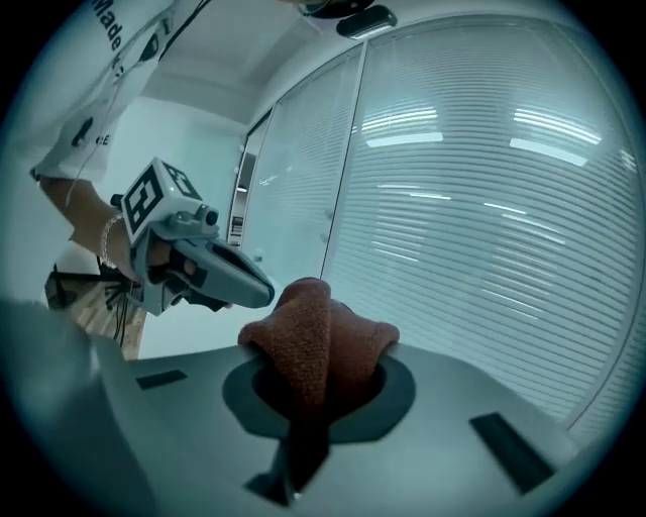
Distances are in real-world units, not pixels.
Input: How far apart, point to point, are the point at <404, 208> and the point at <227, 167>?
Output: 2281 millimeters
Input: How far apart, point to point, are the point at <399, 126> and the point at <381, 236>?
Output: 405 millimeters
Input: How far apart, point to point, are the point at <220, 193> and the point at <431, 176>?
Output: 2292 millimeters
